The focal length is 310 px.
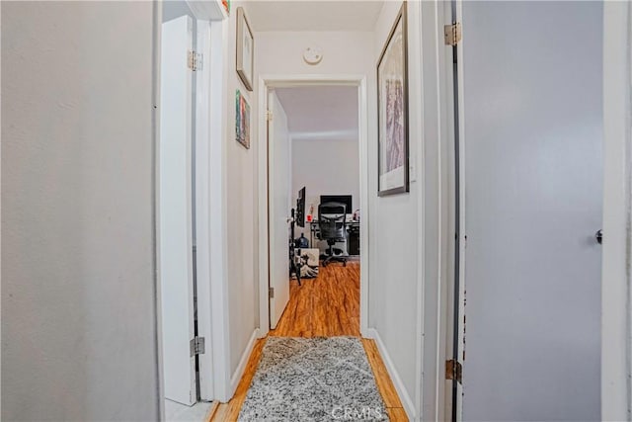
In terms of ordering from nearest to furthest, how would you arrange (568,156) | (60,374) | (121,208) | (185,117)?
1. (60,374)
2. (121,208)
3. (568,156)
4. (185,117)

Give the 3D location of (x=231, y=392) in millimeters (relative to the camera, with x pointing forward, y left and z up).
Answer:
(1592, 436, -939)

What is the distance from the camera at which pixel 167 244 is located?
1.52 meters

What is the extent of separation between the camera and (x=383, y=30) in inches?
80.6

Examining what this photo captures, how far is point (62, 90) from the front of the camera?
576mm

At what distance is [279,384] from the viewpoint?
1.71m

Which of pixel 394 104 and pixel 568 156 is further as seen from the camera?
pixel 394 104

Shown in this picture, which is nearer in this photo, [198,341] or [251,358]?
[198,341]

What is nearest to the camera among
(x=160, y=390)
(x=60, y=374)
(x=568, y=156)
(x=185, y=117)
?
(x=60, y=374)

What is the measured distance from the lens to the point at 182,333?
5.00 ft

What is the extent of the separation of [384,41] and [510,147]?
1.23 metres

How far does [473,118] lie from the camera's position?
120cm

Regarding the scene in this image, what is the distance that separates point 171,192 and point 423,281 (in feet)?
4.06

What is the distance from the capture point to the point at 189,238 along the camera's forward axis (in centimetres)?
150

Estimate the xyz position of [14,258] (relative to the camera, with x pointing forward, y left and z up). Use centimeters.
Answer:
(48, 47, -7)

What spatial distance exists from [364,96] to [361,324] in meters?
1.76

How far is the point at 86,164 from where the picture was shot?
0.64m

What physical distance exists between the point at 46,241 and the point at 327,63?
7.37 ft

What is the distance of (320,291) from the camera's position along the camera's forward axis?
374cm

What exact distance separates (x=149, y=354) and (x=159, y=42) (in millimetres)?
906

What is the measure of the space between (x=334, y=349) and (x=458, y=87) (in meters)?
1.77

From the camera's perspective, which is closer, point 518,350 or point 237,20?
point 518,350

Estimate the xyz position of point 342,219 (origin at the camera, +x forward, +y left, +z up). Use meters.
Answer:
(5.70, -0.48, -0.16)
